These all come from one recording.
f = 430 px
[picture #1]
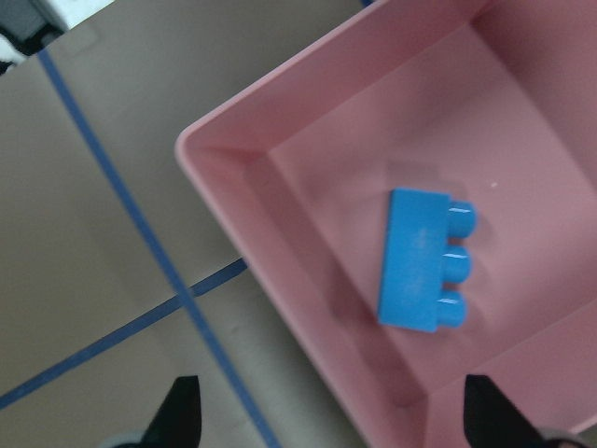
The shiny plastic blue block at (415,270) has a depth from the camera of 29.4cm.
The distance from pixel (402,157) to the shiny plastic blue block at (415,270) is 8.8cm.
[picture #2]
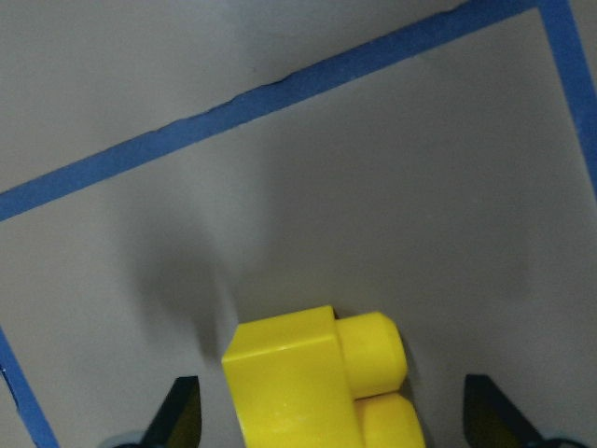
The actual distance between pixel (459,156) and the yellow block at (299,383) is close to 9.5cm.
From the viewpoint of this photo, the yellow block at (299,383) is 13.7cm away.
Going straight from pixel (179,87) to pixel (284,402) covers 11.3cm.
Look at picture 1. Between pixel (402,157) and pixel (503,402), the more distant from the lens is pixel (402,157).
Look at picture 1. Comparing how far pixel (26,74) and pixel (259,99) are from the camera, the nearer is pixel (259,99).
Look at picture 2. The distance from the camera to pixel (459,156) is 15.3cm.
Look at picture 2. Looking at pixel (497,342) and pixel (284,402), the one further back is pixel (497,342).
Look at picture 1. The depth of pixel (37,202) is 35.7cm.
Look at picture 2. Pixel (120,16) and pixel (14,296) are 11.4cm apart.
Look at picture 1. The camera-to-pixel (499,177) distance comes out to 31.9cm.
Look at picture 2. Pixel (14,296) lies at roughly 16.9cm from the camera.
